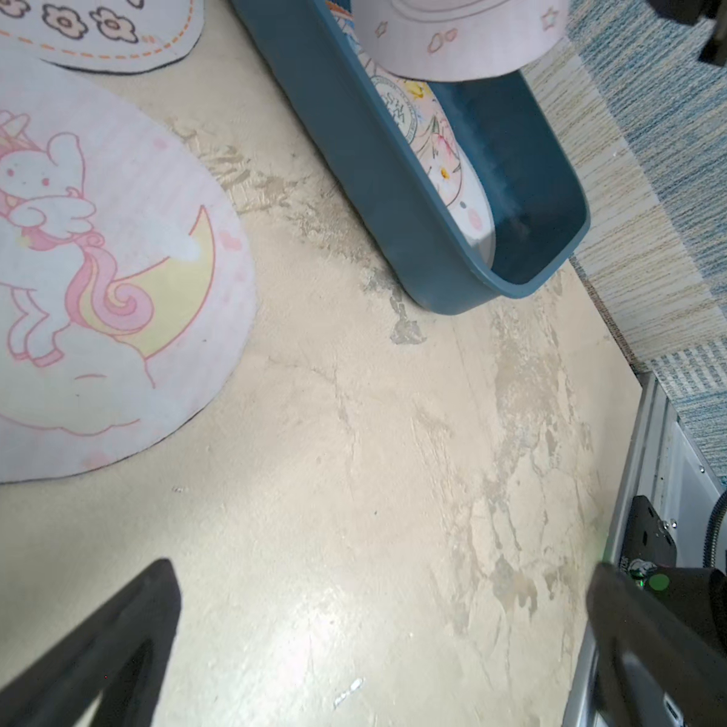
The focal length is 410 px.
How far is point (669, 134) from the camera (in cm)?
43.0
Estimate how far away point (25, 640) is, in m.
0.128
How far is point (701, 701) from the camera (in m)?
0.063
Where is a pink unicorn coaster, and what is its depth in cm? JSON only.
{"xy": [43, 274], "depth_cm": 16.1}
